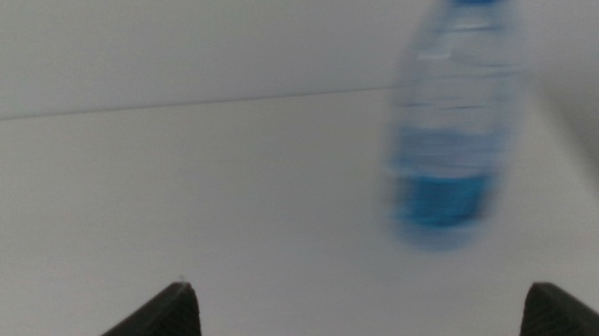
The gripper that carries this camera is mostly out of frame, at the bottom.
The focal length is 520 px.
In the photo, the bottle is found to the right of the gripper.
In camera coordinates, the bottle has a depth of 0.272 m.
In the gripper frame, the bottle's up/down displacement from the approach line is 0.018 m up.
